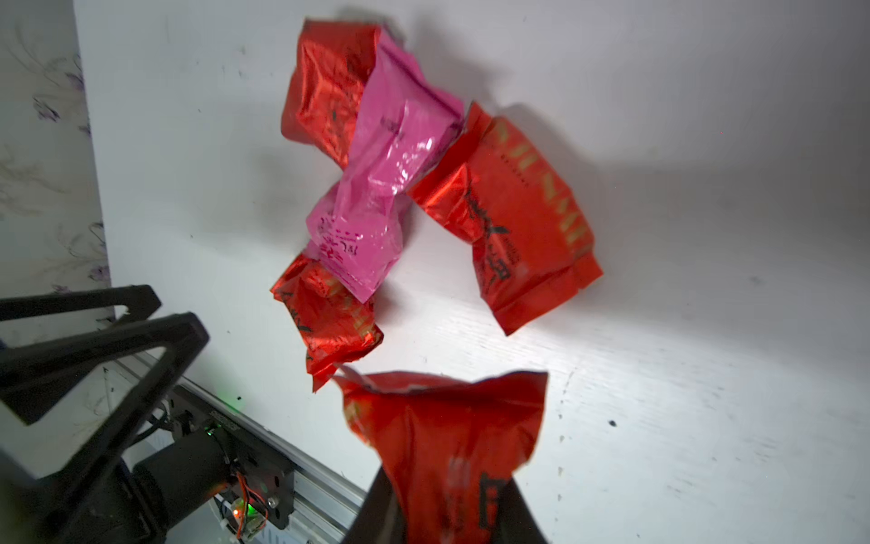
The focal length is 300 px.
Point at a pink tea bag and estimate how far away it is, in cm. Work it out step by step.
Pixel: (409, 119)
Opposite edges: (341, 281), (423, 76)
Apparent size = sqrt((423 - 341)^2 + (281 - 76)^2) = 221 px
Physical size ≈ 10.8 cm
Distance from the camera = focal length * physical size / apparent size = 300 * 10.8 / 221 = 14.7 cm
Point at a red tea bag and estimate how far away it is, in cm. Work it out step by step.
Pixel: (494, 191)
Opposite edges: (454, 142), (565, 301)
Apparent size = sqrt((565 - 454)^2 + (301 - 142)^2) = 194 px
Physical size ≈ 8.2 cm
Distance from the camera = focal length * physical size / apparent size = 300 * 8.2 / 194 = 12.7 cm
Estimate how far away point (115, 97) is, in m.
0.302
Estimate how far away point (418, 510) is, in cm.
6.2
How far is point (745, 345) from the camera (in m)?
0.125
